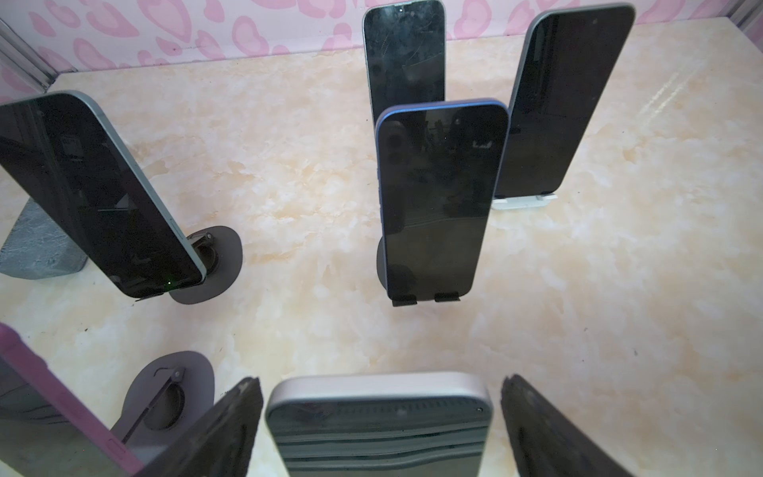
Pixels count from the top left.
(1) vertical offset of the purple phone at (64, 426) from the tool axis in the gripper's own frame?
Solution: down by 0.052 meters
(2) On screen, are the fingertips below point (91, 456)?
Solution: no
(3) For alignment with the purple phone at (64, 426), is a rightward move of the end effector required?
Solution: no
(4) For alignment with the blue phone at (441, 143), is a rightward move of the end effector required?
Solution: yes
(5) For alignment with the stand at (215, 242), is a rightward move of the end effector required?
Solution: no
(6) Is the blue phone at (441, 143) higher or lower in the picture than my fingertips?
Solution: higher
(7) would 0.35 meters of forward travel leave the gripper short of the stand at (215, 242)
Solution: no
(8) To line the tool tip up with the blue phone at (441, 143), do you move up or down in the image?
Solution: up
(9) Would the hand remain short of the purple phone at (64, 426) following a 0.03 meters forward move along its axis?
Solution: no
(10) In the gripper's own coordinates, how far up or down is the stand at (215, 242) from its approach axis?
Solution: down by 0.049 meters
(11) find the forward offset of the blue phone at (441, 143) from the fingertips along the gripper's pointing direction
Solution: 0.089 meters
